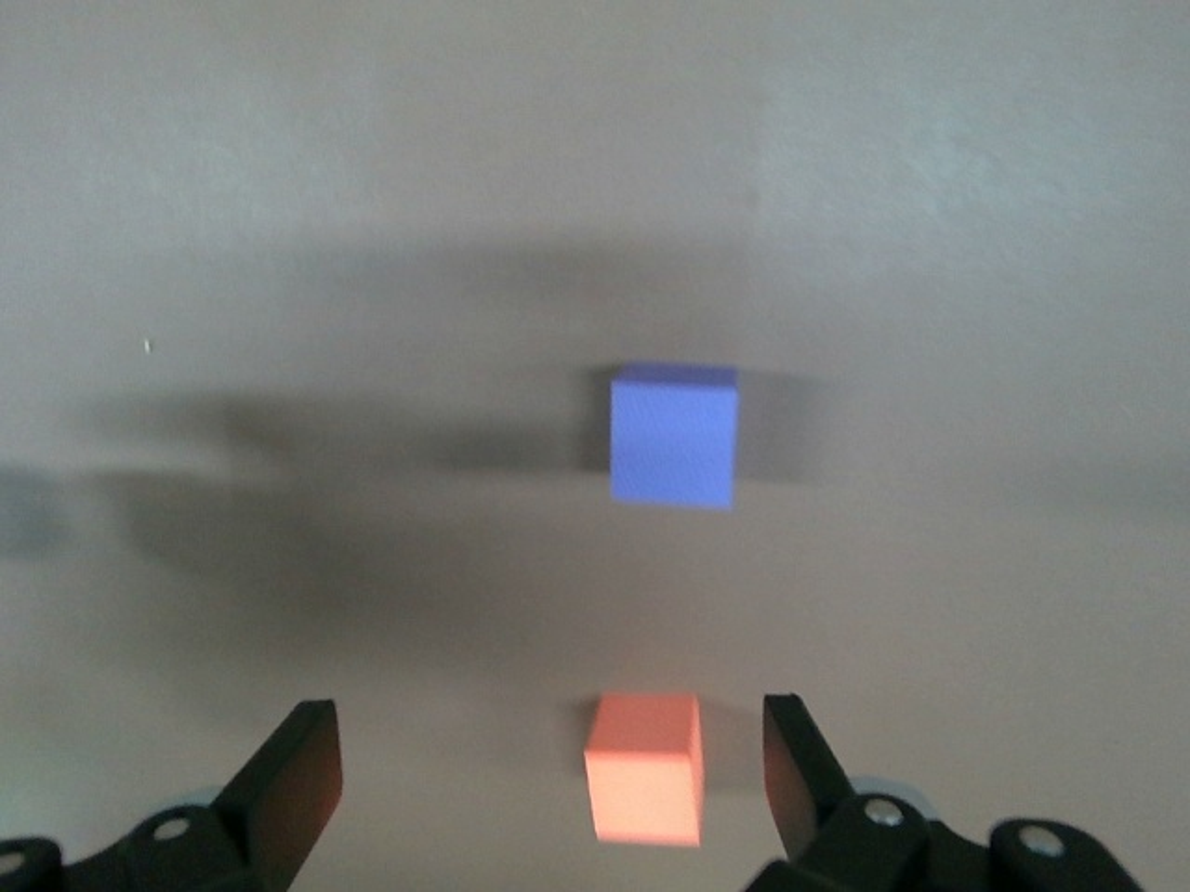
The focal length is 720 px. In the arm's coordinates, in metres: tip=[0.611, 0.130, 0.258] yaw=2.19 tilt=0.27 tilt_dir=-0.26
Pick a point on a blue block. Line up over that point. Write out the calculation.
Blue block: at (675, 413)
Going straight down, the gripper lands at: (656, 457)
Gap right in the picture ≈ 0.008 m
Gap up in the picture ≈ 0.022 m
Picture right, in the arm's axes = (cos(yaw), sin(yaw)) = (cos(2.19), sin(2.19)) = (-0.580, 0.814)
Picture up, in the arm's axes = (-sin(yaw), cos(yaw)) = (-0.814, -0.580)
Move = gap right × picture right + gap up × picture up = 0.008 × (-0.580, 0.814) + 0.022 × (-0.814, -0.580) = (-0.023, -0.006) m
Target = tip + move = (0.611, 0.130) + (-0.023, -0.006) = (0.588, 0.124) m
Distance to move = √((-0.023)² + (-0.006)²) = 0.024 m
Already lined up (within 0.02 m)? 0.024 ≥ 0.02, so no
